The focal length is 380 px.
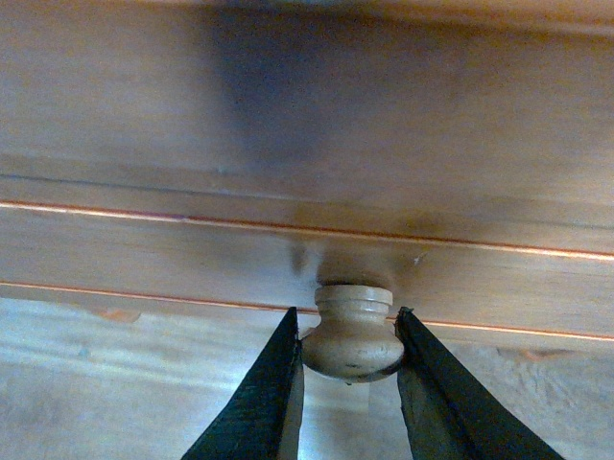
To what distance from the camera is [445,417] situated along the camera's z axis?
6.7cm

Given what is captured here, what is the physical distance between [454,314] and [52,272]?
11.2 cm

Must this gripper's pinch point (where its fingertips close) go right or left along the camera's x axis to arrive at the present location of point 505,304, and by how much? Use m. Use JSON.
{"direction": "right", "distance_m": 0.041}

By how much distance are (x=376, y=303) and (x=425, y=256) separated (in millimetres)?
18

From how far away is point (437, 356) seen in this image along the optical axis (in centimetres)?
7.9

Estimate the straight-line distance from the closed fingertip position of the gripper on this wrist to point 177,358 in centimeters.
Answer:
33.8

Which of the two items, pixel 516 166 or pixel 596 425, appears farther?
pixel 596 425

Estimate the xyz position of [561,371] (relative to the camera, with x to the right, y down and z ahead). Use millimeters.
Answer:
(263, 142, 391)

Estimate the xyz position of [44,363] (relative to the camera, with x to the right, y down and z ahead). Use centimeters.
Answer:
(-26.8, 13.2, 38.6)

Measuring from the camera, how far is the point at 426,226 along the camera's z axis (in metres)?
0.062

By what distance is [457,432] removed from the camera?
6.3 cm

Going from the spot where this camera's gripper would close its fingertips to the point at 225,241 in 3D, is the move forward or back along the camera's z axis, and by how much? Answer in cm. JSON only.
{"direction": "back", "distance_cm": 2.6}

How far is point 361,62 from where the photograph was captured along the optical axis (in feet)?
0.118

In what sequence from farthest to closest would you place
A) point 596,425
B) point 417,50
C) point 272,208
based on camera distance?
point 596,425 > point 272,208 > point 417,50

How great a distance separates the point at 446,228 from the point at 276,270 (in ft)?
0.129

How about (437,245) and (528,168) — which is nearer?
(528,168)

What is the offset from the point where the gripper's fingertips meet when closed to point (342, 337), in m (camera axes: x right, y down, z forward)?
(0.000, 0.000, -0.019)

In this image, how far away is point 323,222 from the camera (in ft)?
0.211

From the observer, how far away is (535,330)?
0.369ft

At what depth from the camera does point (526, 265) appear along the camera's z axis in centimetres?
7.1

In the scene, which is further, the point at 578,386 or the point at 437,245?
the point at 578,386

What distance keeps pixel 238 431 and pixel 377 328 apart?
0.037m

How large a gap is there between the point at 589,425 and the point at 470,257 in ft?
1.415

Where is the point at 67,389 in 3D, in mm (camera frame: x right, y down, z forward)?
(-239, 155, 377)

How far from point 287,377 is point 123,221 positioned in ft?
0.138

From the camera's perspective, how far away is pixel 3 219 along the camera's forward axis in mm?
74

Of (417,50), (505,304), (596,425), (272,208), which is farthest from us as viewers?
(596,425)
